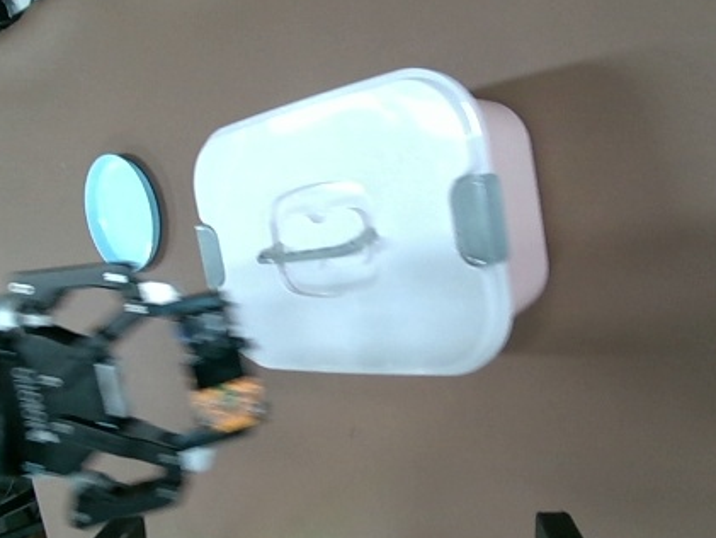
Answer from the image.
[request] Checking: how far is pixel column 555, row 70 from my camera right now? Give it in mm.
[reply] Somewhere near 573 mm.
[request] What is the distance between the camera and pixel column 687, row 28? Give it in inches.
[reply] It's roughly 19.7 in from the lens.
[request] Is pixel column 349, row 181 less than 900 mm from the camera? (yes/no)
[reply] Yes
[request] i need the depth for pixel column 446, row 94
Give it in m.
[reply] It's 0.474 m away.
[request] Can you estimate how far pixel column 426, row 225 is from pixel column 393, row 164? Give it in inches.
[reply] About 2.1 in.
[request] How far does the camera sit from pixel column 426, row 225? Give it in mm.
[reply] 505 mm or so.
